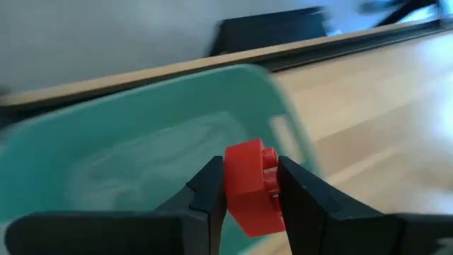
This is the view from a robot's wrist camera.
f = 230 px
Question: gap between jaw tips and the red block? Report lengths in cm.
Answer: ~2.2 cm

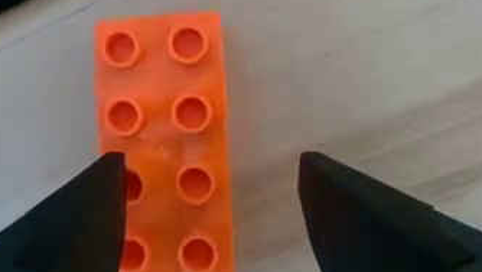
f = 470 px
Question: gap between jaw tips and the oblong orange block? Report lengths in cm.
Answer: ~1.8 cm

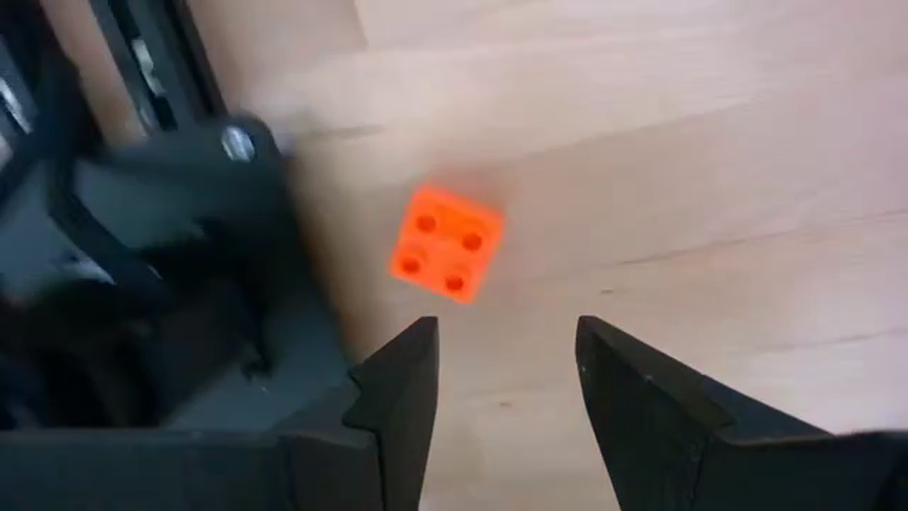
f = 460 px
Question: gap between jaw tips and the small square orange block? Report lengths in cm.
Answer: ~6.3 cm

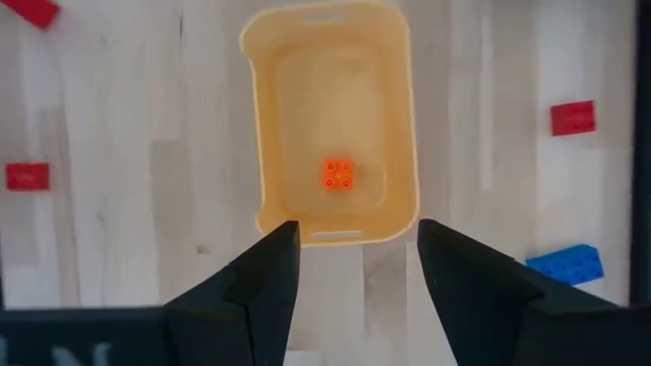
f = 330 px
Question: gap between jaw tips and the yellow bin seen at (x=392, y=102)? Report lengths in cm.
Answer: ~24.8 cm

